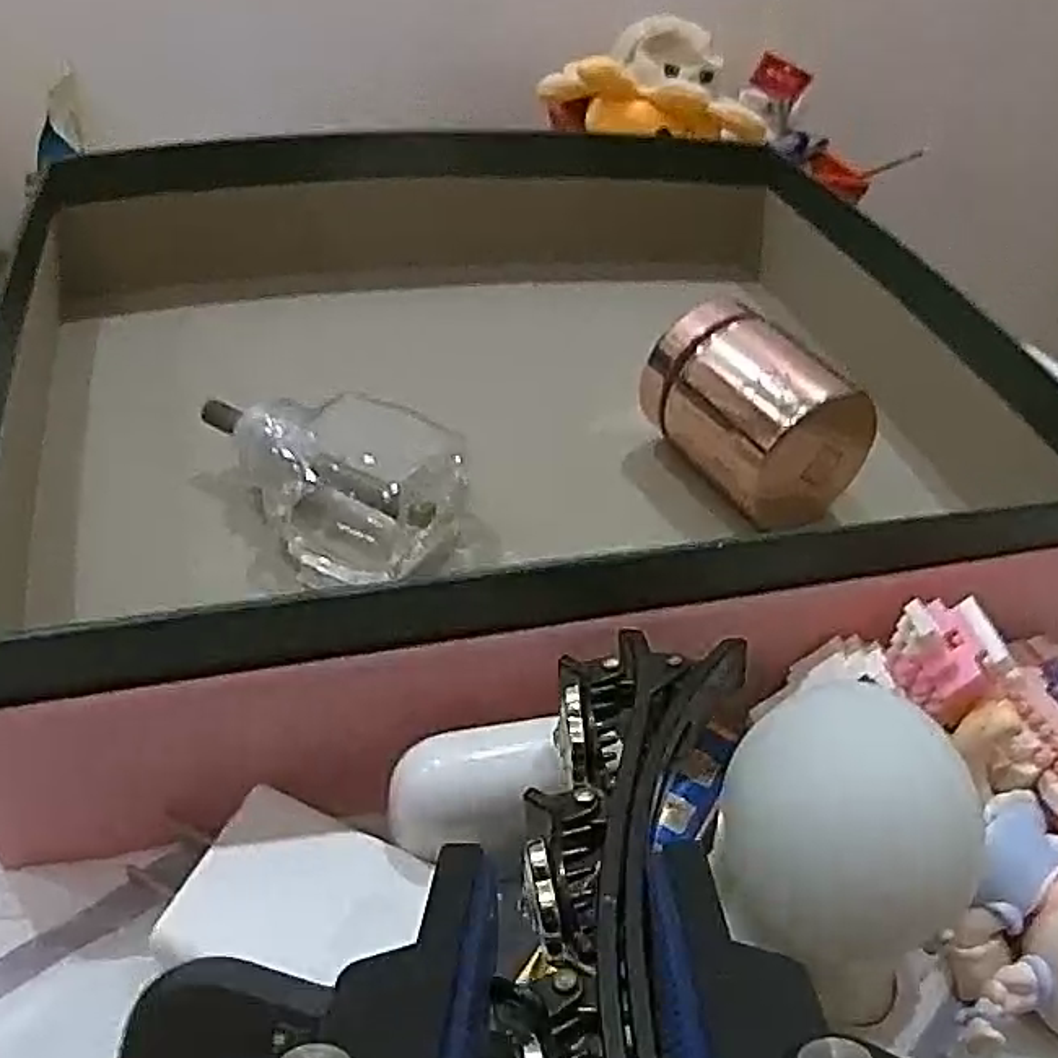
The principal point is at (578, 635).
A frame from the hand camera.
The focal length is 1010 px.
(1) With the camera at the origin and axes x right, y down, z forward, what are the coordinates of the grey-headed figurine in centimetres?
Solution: (4.1, 3.1, 14.0)
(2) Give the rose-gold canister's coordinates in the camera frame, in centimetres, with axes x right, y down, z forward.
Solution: (5.0, -5.4, 25.1)
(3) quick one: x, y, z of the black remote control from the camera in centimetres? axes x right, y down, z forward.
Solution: (0.6, 2.9, 12.5)
